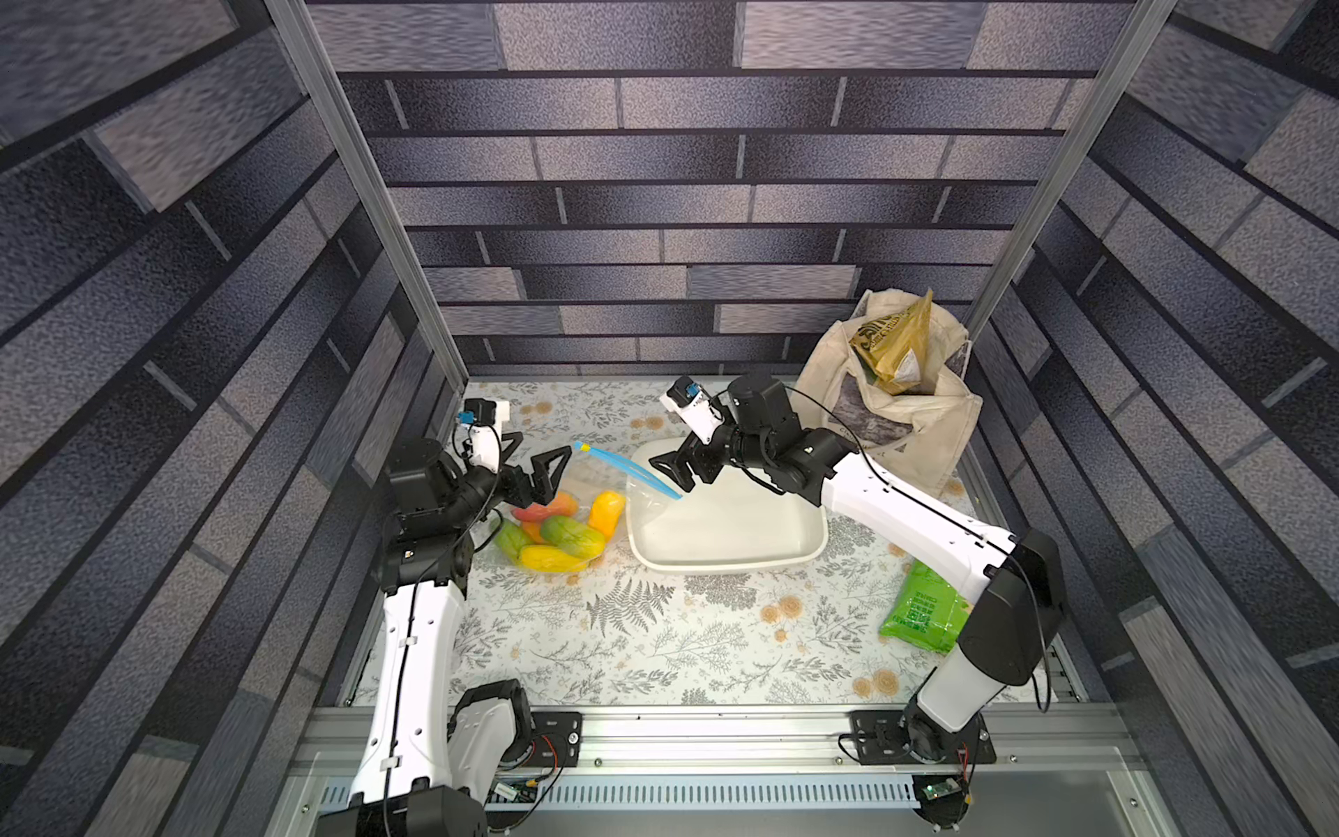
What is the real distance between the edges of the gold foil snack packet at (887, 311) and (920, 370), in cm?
14.0
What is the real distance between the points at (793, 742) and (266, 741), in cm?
74.7
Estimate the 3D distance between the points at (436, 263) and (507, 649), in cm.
75.5
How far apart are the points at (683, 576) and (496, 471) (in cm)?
42.4
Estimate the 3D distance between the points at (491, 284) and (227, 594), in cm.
69.7
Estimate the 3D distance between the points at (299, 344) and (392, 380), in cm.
25.5
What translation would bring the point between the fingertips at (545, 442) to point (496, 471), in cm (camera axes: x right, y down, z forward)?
-3.9, 3.3, -9.1
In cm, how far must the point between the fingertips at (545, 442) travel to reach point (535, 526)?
23.5
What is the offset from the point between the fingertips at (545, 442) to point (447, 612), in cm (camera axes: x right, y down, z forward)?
-3.3, 15.7, -24.3
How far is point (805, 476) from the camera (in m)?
0.574
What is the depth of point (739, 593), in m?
0.901
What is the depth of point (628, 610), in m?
0.881
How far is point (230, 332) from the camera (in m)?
0.621
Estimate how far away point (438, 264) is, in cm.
103.1
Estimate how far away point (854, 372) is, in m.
0.906
